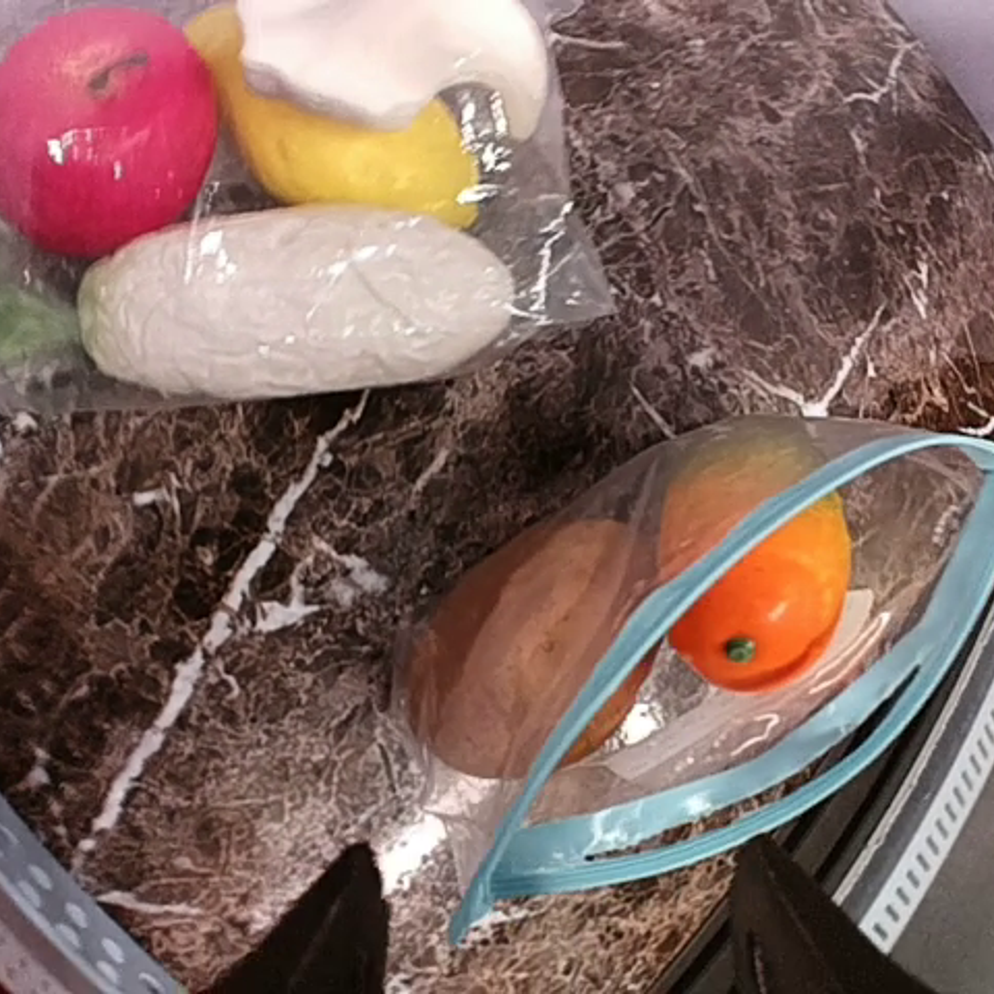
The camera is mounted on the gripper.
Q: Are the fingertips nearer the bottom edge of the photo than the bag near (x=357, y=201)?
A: Yes.
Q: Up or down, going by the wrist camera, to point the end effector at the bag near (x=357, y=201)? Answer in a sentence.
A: Judging by the wrist camera, the tool tip reaches alignment with the bag near (x=357, y=201) by moving up.
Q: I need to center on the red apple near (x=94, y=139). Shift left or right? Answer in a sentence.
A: To line up with the red apple near (x=94, y=139), the gripper must shift left.
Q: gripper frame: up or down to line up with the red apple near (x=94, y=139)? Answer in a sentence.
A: For pointing at the red apple near (x=94, y=139), the required vertical shift in the end effector's frame is up.
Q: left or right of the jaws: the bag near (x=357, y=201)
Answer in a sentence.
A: With the gripper as reference, the bag near (x=357, y=201) sits to the left.
